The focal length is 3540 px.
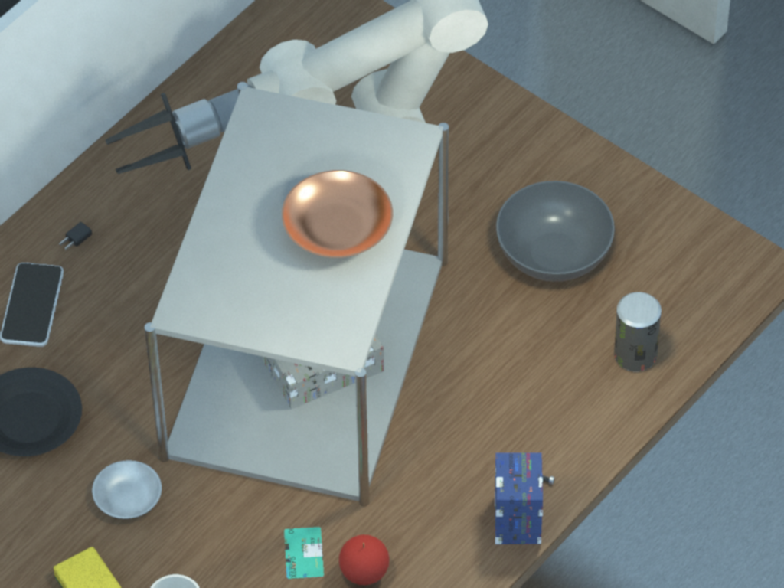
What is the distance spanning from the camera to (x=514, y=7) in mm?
6699

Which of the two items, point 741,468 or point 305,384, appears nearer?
point 305,384

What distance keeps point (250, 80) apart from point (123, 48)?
9.69 inches

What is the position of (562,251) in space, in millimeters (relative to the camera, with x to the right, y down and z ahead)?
(265, -66, 5507)

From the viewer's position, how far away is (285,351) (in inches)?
196.55

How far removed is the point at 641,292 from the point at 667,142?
1.228 meters

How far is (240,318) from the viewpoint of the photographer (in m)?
5.028

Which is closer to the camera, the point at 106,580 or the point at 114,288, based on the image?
the point at 106,580

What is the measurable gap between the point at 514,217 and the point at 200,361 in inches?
21.60

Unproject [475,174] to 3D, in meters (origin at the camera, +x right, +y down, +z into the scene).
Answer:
(0.133, -0.189, 5.605)

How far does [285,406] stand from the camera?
209.65 inches

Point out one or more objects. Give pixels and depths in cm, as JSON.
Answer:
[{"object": "card", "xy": [303, 553], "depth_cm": 518.3}]

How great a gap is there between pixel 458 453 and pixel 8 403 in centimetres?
68.6

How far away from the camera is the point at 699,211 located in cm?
555.6

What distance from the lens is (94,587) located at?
5119 millimetres

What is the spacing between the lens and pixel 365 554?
5103mm

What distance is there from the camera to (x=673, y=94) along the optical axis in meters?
6.567

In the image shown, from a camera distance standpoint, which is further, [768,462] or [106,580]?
[768,462]
